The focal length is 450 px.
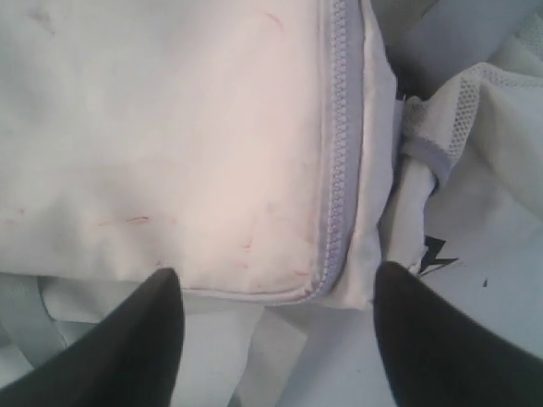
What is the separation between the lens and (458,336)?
82 millimetres

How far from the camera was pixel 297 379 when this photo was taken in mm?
309

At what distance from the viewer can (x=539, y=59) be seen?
0.20 m

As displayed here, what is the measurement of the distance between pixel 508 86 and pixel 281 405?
0.24 metres

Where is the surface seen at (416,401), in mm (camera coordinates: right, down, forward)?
(29, 40, 95)

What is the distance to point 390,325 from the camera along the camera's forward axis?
0.11 meters

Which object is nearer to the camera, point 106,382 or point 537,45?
point 106,382

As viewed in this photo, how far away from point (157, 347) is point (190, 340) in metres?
0.23

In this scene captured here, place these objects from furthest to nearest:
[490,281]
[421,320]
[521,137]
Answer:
[490,281], [521,137], [421,320]

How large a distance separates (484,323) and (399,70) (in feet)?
0.54

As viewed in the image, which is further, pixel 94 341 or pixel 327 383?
pixel 327 383

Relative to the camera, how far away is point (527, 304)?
273 millimetres

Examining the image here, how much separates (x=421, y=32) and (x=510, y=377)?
174 mm

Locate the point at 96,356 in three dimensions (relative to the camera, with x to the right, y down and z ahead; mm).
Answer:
(-30, 26, 79)

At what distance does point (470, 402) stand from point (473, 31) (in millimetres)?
177

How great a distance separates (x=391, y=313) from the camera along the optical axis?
106 mm

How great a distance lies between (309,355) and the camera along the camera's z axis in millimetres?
308

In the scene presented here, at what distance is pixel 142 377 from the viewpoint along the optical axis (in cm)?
9.2

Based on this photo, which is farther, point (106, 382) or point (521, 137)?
point (521, 137)

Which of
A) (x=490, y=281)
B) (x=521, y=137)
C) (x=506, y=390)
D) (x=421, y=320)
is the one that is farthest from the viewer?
(x=490, y=281)

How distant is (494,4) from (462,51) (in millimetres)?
23

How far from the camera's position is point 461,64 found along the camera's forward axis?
0.20 metres

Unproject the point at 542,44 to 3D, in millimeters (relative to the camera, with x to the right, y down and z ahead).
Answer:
(115, -68, 195)
